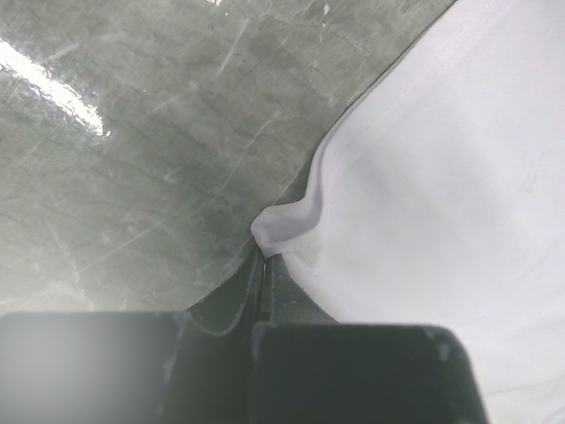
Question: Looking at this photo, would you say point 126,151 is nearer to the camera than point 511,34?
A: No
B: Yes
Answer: B

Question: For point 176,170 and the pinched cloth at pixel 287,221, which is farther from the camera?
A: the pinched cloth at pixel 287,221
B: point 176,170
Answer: A

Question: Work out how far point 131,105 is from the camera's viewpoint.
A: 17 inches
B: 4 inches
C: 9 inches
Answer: B

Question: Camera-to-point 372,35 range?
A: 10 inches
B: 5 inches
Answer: B

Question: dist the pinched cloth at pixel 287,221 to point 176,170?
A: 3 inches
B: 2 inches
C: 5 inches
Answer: B

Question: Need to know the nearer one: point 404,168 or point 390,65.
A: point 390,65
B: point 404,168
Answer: A

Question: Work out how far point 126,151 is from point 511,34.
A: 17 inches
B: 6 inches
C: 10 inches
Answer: B

